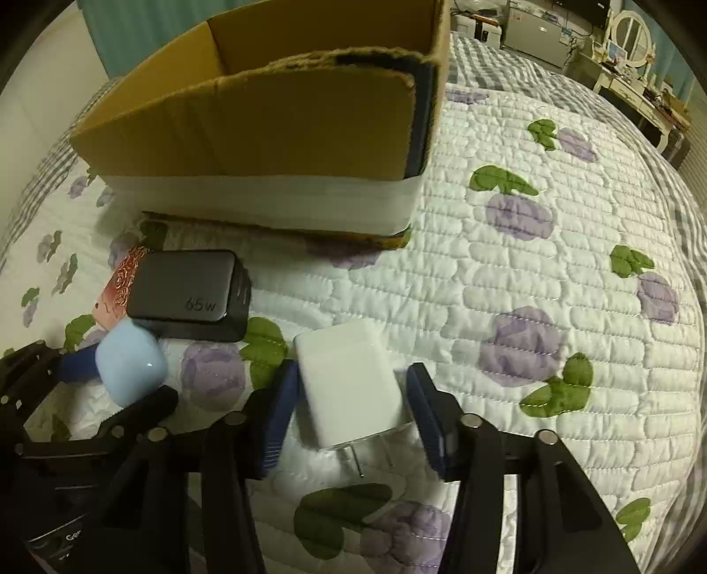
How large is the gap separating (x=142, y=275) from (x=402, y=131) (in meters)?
0.144

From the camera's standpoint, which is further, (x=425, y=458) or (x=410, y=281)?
(x=410, y=281)

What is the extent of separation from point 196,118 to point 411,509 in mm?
176

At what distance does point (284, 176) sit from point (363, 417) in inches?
3.91

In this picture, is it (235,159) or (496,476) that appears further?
(235,159)

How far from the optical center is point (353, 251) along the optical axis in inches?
6.06

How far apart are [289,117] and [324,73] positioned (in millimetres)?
20

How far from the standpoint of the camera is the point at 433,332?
13.1 cm

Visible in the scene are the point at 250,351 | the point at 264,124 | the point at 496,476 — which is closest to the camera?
the point at 496,476

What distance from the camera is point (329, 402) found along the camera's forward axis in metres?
0.103

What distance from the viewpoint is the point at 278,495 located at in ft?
0.308

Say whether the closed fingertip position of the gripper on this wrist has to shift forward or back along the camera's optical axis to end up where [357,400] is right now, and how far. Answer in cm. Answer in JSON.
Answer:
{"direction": "back", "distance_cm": 2.6}

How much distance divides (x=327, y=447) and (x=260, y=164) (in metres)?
0.115

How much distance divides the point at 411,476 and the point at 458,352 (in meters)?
0.063

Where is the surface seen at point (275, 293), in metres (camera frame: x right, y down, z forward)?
(-0.044, -0.001, 0.149)

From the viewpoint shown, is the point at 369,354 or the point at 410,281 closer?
the point at 369,354

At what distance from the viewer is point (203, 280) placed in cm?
12.1

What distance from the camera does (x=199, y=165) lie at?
0.305ft

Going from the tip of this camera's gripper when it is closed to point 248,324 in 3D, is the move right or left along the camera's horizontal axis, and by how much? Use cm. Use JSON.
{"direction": "left", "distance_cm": 5.9}

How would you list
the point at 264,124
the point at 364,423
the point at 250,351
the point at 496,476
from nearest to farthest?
the point at 496,476 → the point at 264,124 → the point at 364,423 → the point at 250,351

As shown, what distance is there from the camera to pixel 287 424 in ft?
0.299

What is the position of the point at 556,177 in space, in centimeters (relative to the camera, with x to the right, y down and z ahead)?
(15.4, -9.0, 15.0)

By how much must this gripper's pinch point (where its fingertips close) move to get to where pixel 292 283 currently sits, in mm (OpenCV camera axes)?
(-35, -44, 21)

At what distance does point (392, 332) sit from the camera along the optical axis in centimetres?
13.5

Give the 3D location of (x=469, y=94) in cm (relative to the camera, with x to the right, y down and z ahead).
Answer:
(11.4, -19.8, 19.5)

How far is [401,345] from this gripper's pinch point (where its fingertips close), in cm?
2.6

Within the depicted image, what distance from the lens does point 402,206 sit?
11.2 centimetres
